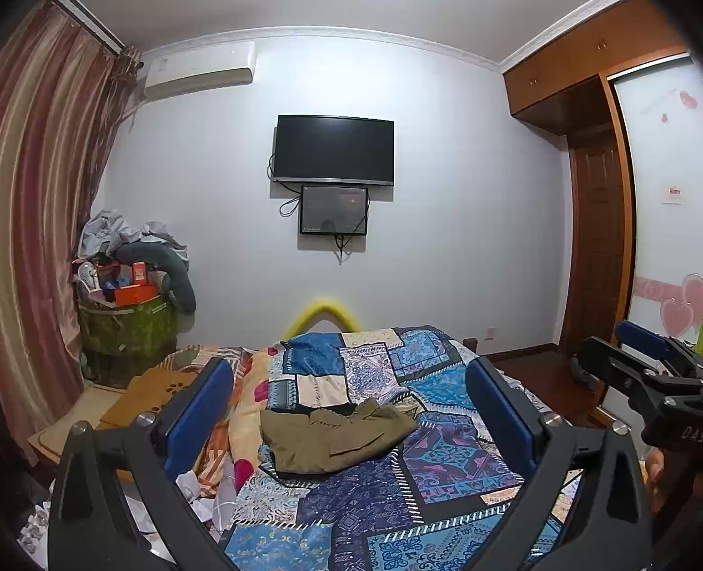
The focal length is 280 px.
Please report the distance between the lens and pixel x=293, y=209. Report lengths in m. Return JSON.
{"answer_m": 1.65}
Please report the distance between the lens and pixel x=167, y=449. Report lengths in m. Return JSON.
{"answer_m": 0.06}
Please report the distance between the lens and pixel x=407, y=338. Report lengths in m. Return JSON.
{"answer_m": 1.03}
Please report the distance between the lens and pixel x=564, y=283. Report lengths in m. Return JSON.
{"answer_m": 2.06}
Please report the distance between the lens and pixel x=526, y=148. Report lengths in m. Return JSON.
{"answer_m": 1.83}
